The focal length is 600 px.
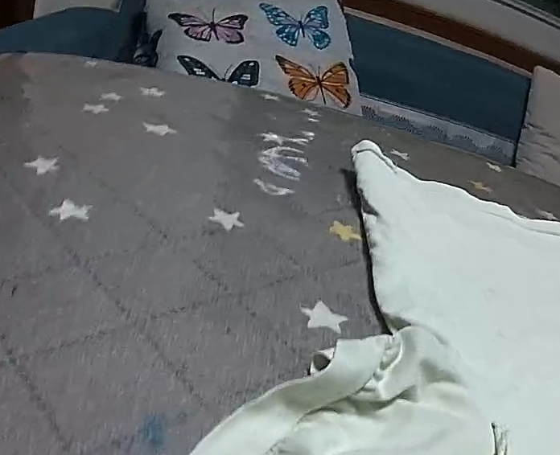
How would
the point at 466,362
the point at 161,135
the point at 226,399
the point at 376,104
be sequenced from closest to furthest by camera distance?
the point at 226,399, the point at 466,362, the point at 161,135, the point at 376,104

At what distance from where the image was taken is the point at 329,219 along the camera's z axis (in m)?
0.396

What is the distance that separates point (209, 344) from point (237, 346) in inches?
0.50

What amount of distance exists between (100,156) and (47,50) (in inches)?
45.59

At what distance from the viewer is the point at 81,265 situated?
27.9cm

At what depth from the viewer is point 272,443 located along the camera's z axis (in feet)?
0.617

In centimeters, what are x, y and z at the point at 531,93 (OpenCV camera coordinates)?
(85.7, -49.8, 191.7)

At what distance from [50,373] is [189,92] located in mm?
445

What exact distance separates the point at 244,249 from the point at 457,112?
1839 millimetres

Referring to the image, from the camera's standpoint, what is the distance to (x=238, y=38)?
1.678m

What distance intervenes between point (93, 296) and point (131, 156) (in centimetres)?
18.0

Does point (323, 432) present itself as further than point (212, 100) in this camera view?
No

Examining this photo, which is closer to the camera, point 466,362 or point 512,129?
point 466,362

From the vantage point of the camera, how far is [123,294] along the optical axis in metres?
0.266

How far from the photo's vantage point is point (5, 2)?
2065mm

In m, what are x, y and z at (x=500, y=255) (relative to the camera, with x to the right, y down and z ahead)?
(0.165, 0.015, 0.429)

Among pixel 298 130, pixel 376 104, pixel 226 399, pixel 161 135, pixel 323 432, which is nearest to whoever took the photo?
pixel 323 432

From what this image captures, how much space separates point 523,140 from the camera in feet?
6.387

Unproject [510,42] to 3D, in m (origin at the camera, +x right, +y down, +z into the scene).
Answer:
(0.974, -0.835, 2.362)

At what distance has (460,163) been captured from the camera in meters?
0.631

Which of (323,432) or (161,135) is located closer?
(323,432)

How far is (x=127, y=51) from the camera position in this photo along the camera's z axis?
1.849 m

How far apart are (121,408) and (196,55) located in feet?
5.019
